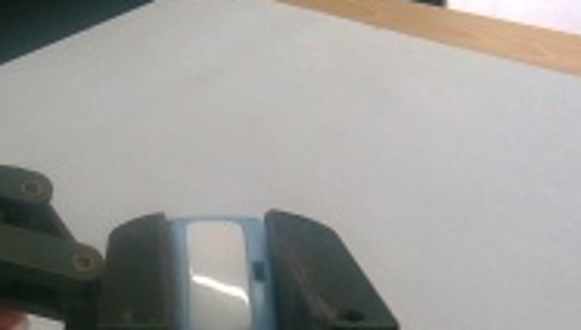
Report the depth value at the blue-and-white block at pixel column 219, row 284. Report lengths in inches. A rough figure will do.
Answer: Roughly 4 inches from the viewpoint.
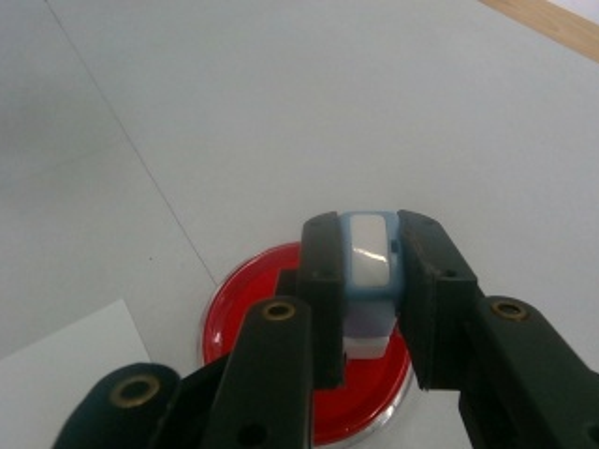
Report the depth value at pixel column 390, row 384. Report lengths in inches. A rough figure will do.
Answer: Roughly 5 inches from the viewpoint.
